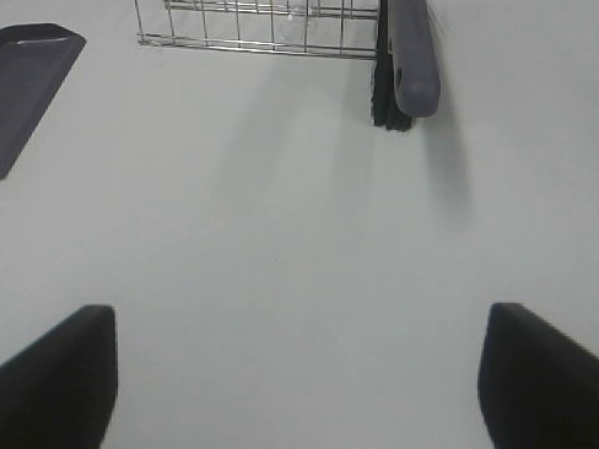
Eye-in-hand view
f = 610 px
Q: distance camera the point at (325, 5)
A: 691 mm.
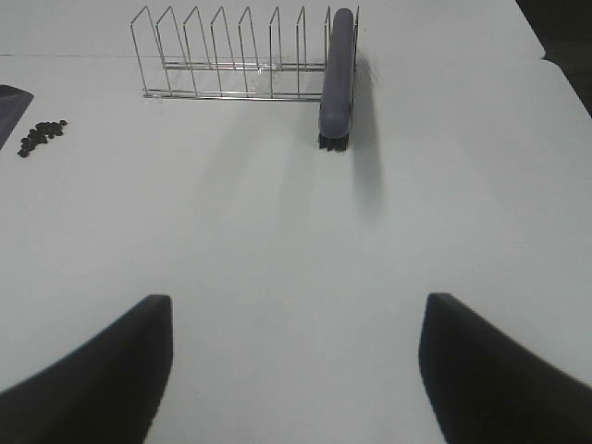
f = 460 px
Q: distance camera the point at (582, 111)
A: 588 mm.
